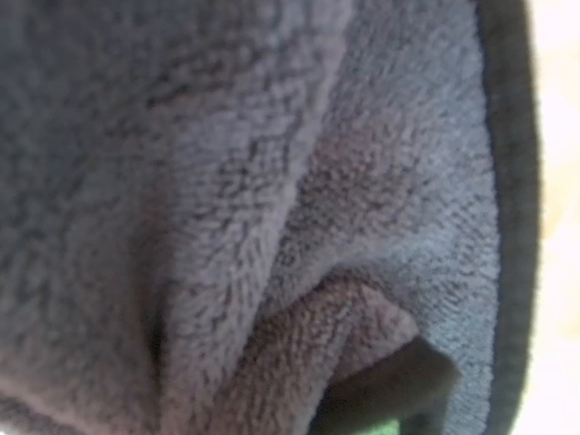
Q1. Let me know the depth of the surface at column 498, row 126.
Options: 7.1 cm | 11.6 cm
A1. 7.1 cm

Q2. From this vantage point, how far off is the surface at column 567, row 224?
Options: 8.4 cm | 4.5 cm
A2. 8.4 cm

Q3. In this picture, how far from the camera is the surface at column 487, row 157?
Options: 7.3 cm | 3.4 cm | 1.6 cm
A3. 7.3 cm

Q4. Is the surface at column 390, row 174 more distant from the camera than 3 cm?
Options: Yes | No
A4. Yes

